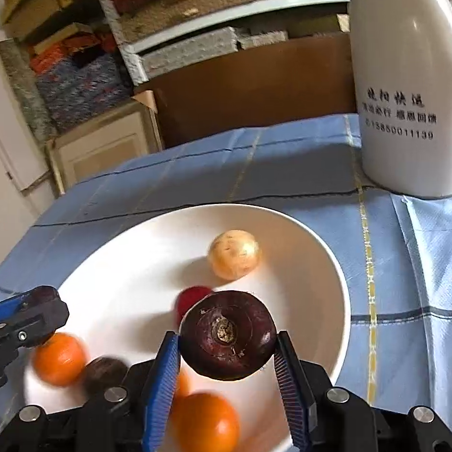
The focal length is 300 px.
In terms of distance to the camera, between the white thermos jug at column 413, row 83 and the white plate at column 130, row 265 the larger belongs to the white plate.
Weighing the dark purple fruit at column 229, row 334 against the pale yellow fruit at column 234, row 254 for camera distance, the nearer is the dark purple fruit.
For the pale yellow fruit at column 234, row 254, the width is 4.2 cm.
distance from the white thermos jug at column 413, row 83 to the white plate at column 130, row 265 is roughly 32.9 cm
